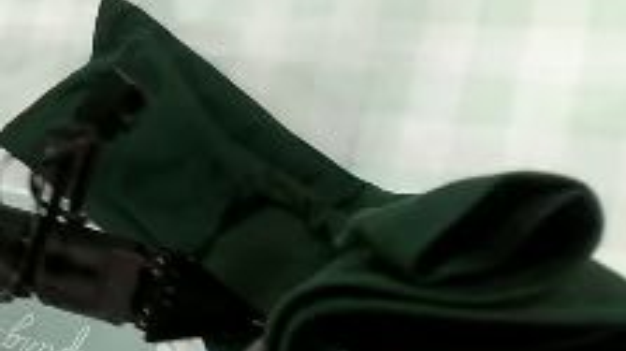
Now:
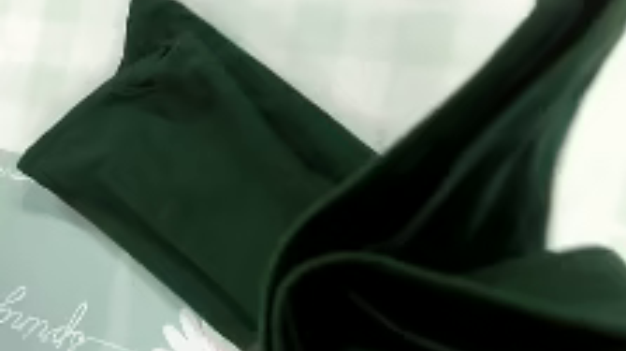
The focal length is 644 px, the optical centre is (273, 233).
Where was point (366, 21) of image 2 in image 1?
[332, 78]
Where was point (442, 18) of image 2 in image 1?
[395, 75]
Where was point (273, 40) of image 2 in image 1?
[254, 95]
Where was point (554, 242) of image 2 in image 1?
hidden
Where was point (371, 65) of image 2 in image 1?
[337, 115]
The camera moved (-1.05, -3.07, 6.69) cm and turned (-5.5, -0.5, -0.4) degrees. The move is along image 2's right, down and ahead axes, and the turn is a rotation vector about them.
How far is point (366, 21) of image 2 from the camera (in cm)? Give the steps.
In image 1: (332, 78)
Lens distortion: small
Corrected for the turn = (332, 78) rotated by (5.5, 0.5, 0.4) degrees = (341, 11)
Disparity in x = 341 − 366 = -25 px
Pixels from centre = 341 − 273 = 68 px
Depth = (focal length × move right − pixels from centre × move ahead) / disparity = (644 × (-1.05) − 68 × 6.69) / (-25) = (-676.2 − 454.92) / (-25) = -1131.12 / (-25) = 45.2 cm
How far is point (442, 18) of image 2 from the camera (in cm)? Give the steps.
In image 1: (395, 75)
Lens distortion: small
Corrected for the turn = (395, 75) rotated by (5.5, 0.5, 0.4) degrees = (406, 8)
Disparity in x = 406 − 442 = -36 px
Pixels from centre = 406 − 273 = 133 px
Depth = (focal length × move right − pixels from centre × move ahead) / disparity = (644 × (-1.05) − 133 × 6.69) / (-36) = (-676.2 − 889.77) / (-36) = -1565.97 / (-36) = 43.5 cm
